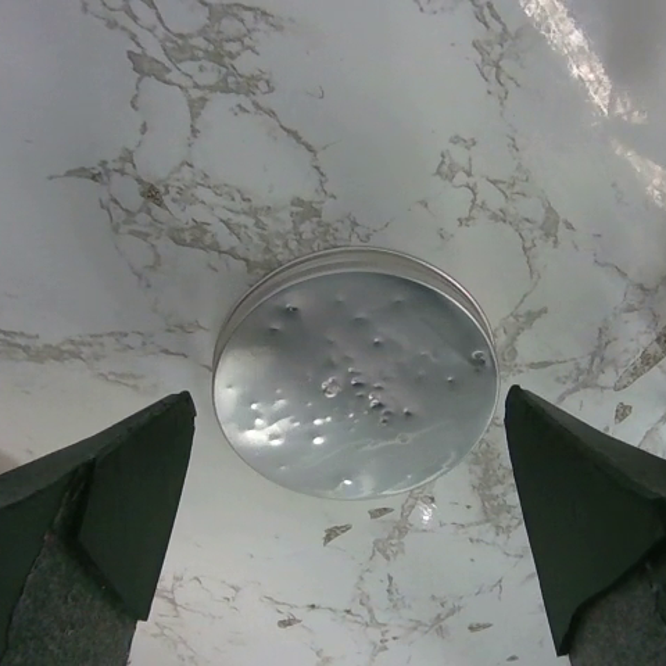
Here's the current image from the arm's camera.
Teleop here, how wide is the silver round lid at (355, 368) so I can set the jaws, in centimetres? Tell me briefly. The breadth of the silver round lid at (355, 368) is about 7.2 centimetres.
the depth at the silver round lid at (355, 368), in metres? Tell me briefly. The z-distance from the camera to the silver round lid at (355, 368) is 0.138 metres.
